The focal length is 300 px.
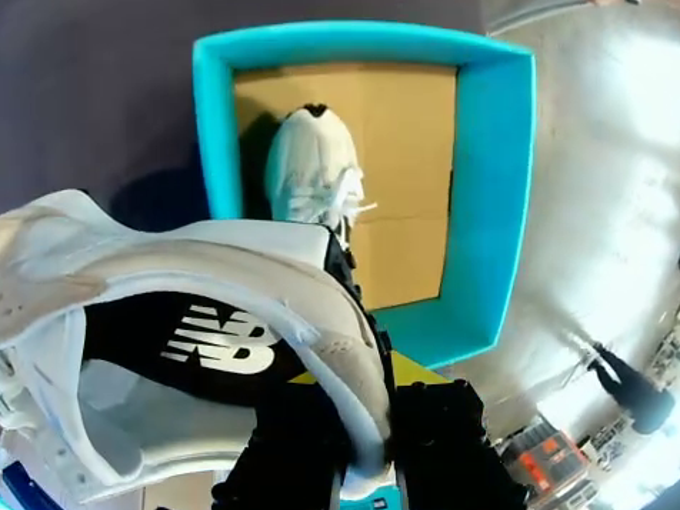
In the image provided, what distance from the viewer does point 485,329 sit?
37.0 cm

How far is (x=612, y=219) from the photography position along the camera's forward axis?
1.63 metres

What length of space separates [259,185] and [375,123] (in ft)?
0.52

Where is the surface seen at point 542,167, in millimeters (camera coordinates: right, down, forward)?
(1091, -472, 1320)

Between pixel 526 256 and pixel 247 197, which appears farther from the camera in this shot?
pixel 526 256

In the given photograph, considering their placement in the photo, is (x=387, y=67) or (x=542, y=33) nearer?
(x=387, y=67)

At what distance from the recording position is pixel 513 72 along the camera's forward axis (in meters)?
0.23

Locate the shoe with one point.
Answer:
[150, 306]

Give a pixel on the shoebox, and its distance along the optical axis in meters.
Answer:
[495,176], 0.301 meters

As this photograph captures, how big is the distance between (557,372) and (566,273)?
1.51m

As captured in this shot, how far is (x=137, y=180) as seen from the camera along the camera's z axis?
0.32 m

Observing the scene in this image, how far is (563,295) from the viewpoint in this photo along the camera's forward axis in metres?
1.85

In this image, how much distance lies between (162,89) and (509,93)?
1.292 feet

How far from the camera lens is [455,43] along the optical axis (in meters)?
0.20

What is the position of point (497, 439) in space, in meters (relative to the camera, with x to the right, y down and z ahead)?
(1.884, 2.344, 2.856)

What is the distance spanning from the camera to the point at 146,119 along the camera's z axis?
28.5 cm

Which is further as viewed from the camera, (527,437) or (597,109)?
(527,437)

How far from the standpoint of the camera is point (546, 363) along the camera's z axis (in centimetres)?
225.7

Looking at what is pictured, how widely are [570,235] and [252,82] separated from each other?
2.09 m
